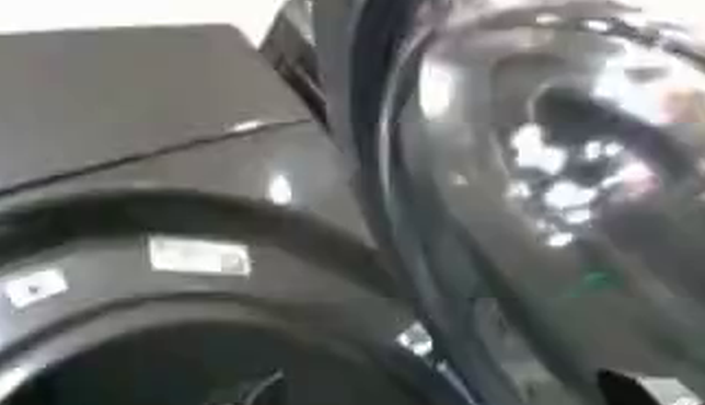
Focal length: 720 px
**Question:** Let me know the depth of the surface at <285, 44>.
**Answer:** 0.775 m

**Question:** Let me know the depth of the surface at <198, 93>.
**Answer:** 0.613 m

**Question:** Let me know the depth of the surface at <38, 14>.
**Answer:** 1.643 m

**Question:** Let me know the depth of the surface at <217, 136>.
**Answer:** 0.588 m

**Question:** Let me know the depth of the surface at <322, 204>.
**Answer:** 0.588 m

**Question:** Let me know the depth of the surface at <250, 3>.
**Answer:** 2.089 m

